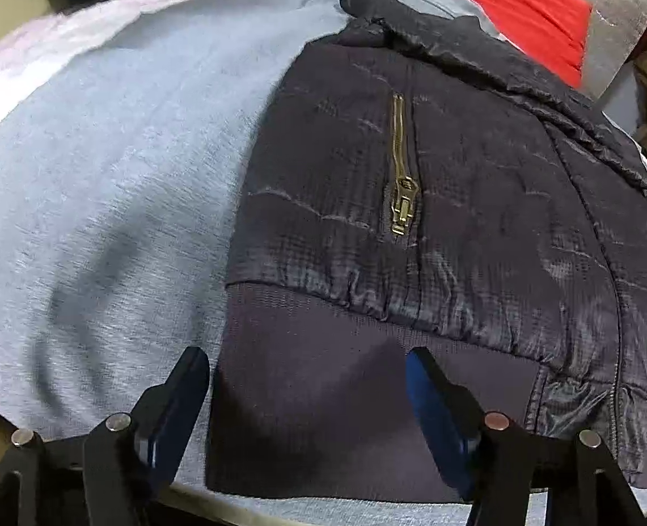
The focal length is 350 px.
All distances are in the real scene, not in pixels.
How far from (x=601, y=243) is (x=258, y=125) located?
0.253m

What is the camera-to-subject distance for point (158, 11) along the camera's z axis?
0.959ft

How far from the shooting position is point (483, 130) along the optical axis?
0.782ft

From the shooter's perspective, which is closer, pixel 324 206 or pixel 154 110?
pixel 324 206

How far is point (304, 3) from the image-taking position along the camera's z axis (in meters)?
0.364

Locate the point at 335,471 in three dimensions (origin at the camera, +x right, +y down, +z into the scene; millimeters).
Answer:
(5, 73, 107)

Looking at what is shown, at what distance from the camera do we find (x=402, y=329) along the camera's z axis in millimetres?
131

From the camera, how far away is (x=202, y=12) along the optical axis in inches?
11.76

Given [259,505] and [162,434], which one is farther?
[259,505]

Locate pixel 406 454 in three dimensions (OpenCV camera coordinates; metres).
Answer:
(0.032, 0.072, 0.115)

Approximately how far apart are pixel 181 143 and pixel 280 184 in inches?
3.04

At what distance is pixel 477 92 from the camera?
287 millimetres

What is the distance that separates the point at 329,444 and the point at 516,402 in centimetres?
9.1

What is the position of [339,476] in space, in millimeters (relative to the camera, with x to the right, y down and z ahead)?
(6, 75, 107)

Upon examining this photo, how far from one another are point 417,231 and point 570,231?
0.127 meters

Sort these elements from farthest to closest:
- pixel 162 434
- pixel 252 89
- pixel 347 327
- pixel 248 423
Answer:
1. pixel 252 89
2. pixel 347 327
3. pixel 248 423
4. pixel 162 434

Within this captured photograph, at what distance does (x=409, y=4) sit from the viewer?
0.452 m

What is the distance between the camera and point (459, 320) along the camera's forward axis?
135 millimetres

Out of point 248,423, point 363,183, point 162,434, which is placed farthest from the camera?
point 363,183

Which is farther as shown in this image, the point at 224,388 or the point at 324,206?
the point at 324,206

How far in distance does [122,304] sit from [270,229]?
2.77 inches

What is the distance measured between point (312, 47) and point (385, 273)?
19.8 cm

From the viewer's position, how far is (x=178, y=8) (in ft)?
0.995
